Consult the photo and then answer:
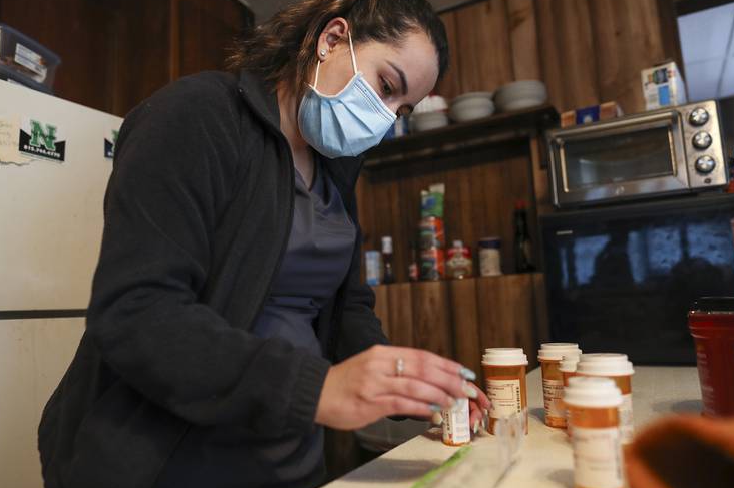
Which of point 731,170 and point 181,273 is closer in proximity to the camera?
point 181,273

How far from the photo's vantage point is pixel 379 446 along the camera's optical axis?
1.91m

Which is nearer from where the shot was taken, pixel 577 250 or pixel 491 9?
pixel 577 250

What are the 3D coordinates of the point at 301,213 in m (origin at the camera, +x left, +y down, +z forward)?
(0.11, -0.05, 0.83)

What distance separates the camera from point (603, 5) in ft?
7.29

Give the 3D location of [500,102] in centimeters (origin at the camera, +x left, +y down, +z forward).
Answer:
(-58, -61, 218)

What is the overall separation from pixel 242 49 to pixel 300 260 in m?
0.45

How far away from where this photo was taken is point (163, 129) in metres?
0.62

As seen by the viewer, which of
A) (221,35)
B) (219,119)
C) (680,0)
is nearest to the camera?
(219,119)

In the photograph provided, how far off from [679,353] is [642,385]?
1.47ft

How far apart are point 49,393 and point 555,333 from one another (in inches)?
61.7

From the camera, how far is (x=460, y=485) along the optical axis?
1.81 ft

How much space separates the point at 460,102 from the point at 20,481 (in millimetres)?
2046

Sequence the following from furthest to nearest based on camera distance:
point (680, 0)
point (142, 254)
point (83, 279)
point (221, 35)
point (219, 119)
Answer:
point (221, 35) → point (680, 0) → point (83, 279) → point (219, 119) → point (142, 254)

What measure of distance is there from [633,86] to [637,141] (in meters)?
0.51

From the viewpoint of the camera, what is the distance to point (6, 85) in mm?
1400

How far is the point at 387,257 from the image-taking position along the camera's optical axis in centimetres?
251

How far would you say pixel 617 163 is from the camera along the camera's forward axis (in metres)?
1.80

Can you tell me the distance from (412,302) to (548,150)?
826 mm

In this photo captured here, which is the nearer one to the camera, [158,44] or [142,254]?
[142,254]

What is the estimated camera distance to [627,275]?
5.30 feet

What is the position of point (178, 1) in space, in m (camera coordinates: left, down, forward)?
(0.86, -1.11, 2.29)

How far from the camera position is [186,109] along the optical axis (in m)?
0.65
